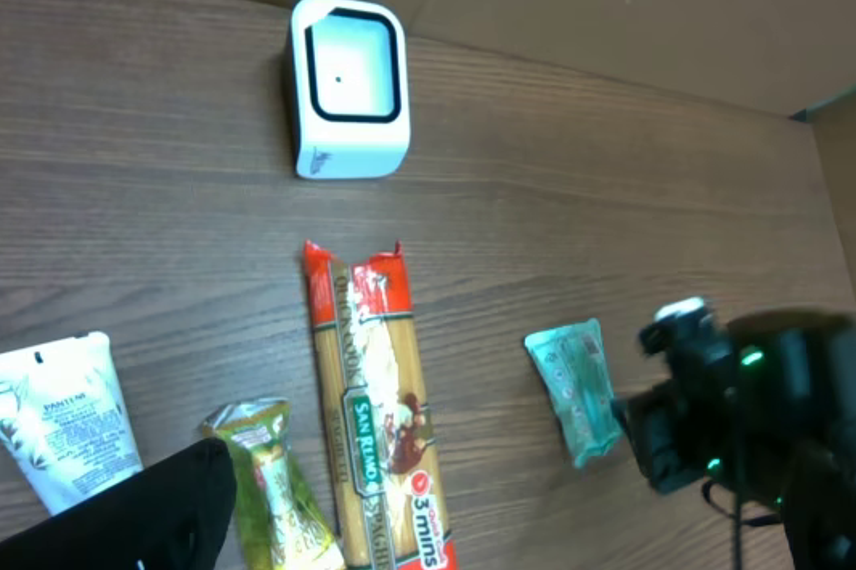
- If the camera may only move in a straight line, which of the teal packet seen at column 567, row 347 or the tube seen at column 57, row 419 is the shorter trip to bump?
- the tube
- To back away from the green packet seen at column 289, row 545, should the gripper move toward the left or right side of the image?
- right
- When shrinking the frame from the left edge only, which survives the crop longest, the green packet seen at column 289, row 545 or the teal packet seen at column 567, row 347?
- the teal packet
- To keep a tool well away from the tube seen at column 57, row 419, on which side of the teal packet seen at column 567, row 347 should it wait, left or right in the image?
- right
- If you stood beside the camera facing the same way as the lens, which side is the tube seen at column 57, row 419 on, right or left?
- left
